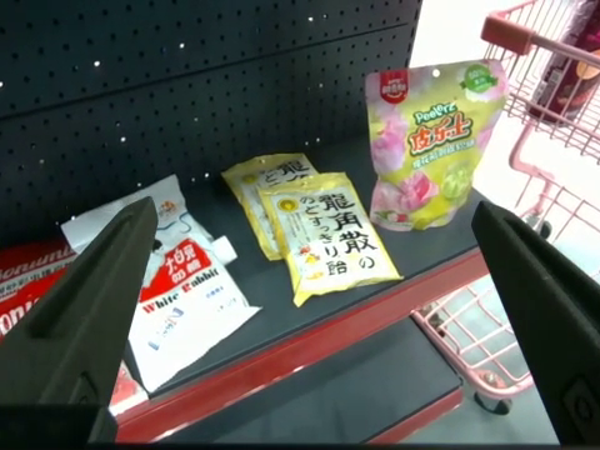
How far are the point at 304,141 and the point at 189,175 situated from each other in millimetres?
192

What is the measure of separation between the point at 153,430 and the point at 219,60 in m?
0.433

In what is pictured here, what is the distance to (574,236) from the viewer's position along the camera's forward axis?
131.3cm

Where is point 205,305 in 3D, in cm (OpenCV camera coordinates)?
(-10.1, 8.6, 43.2)

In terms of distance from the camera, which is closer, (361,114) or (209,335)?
(209,335)

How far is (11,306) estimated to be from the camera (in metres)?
0.406

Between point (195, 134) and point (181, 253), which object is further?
point (195, 134)

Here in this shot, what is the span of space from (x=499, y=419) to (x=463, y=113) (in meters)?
0.712

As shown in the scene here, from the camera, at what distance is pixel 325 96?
633 millimetres

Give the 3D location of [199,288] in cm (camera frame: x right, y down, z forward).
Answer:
(-10.9, 6.9, 43.8)

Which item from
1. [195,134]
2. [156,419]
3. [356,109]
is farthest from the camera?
[356,109]

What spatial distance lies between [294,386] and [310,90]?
548mm

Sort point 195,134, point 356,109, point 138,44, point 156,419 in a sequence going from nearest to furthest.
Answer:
1. point 156,419
2. point 138,44
3. point 195,134
4. point 356,109

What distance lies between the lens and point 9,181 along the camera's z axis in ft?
1.581

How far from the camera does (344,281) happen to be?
47.1 cm

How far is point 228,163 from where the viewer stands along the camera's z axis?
0.621 m

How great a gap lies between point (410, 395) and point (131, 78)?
0.727 metres

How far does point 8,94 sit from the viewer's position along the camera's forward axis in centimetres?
42.9

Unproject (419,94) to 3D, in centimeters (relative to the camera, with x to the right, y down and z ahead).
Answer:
(13.4, -14.7, 46.7)

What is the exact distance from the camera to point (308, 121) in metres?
0.645

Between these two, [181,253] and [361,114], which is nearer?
[181,253]

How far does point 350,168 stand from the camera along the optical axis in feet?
2.115

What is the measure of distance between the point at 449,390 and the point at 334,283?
1.635 ft
